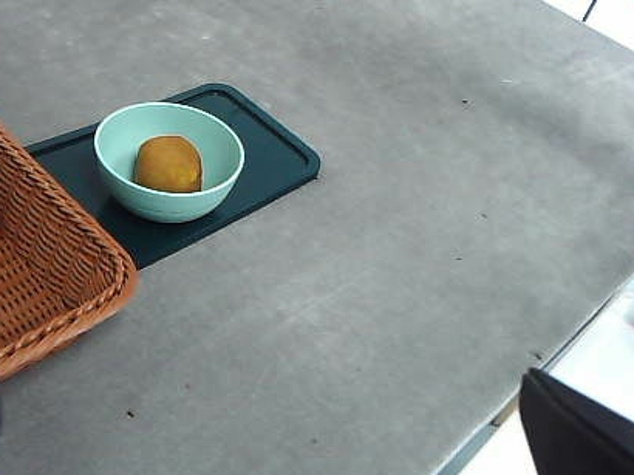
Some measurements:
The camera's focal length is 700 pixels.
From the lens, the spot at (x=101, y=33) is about 752 millimetres away.
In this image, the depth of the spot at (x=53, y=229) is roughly 481 millimetres.
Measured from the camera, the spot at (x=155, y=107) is 592 millimetres away.
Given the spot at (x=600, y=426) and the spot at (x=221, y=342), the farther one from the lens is the spot at (x=221, y=342).
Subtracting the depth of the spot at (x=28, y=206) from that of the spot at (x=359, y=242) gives 121 millimetres.
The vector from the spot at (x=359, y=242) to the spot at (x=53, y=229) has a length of 259 millimetres.
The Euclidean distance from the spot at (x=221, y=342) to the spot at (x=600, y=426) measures 419 millimetres.
